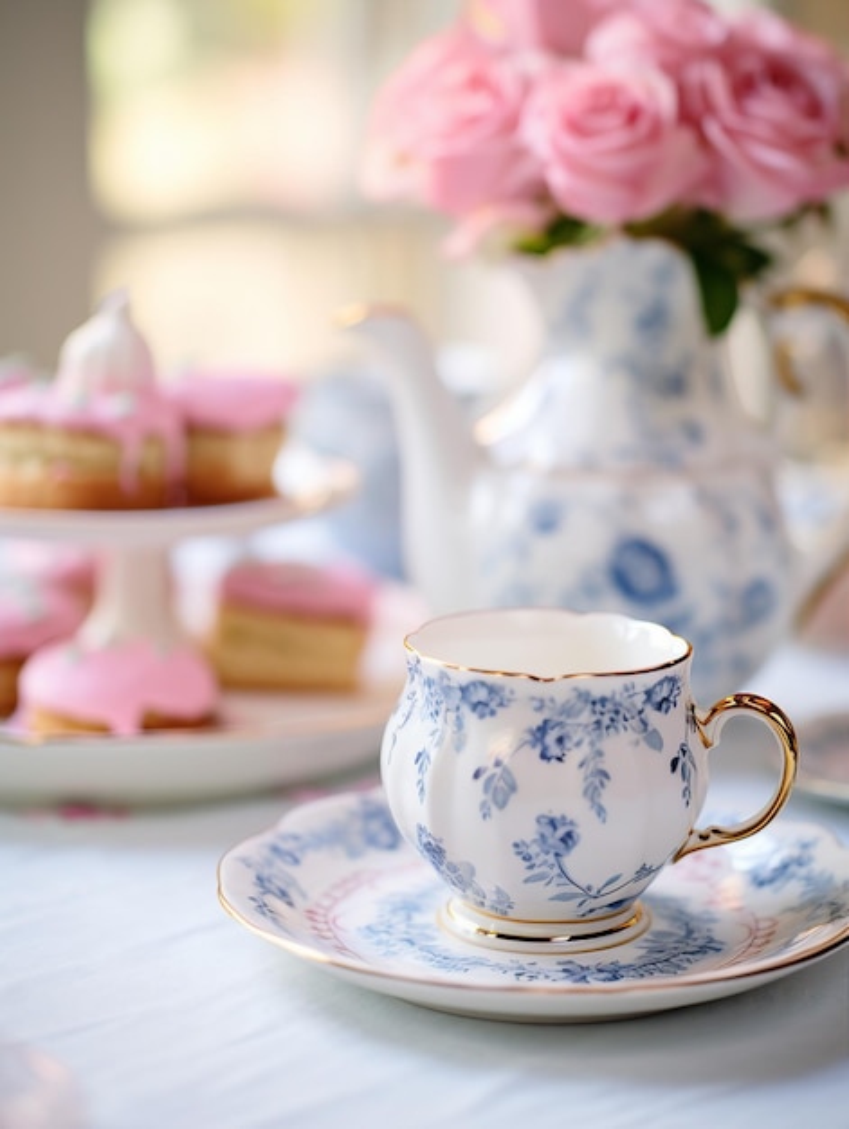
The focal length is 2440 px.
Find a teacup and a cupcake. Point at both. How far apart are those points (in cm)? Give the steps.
Teacup: pixel (557, 771), depth: about 63.1 cm
Cupcake: pixel (231, 433), depth: about 87.2 cm
Offset across the image: about 14.4 cm
Depth offset = 87.2 - 63.1 = 24.1 cm
Distance = sqrt(offset across the image^2 + depth offset^2) = sqrt(14.4^2 + 24.1^2) = 28.1 cm
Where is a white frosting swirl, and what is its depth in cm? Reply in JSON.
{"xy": [105, 354], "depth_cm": 83.6}
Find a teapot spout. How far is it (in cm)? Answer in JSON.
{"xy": [426, 457], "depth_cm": 83.2}
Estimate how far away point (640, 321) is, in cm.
82.3
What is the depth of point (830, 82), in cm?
81.7
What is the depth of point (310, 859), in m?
0.69
